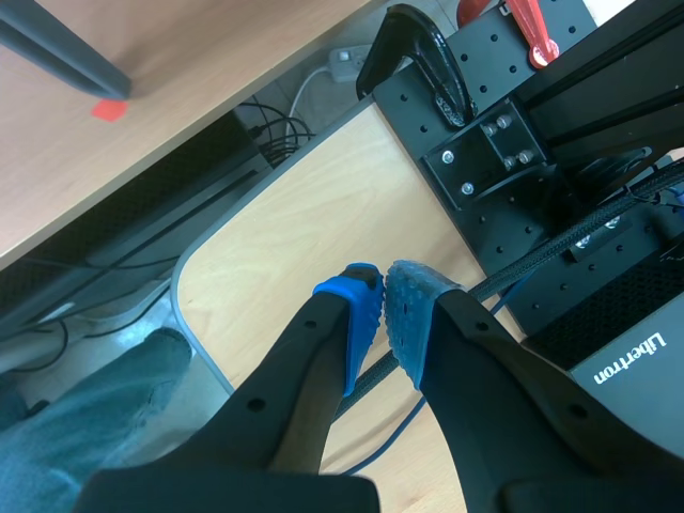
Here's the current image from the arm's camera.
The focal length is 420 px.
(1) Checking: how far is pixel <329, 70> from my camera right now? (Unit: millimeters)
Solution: 1032 millimetres.
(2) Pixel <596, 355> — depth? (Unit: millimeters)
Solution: 299 millimetres.
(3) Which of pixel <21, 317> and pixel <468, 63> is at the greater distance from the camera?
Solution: Pixel <21, 317>.
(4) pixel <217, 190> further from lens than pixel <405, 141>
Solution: Yes.
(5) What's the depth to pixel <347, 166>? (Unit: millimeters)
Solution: 350 millimetres.
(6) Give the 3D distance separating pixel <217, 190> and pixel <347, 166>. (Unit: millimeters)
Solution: 273 millimetres.
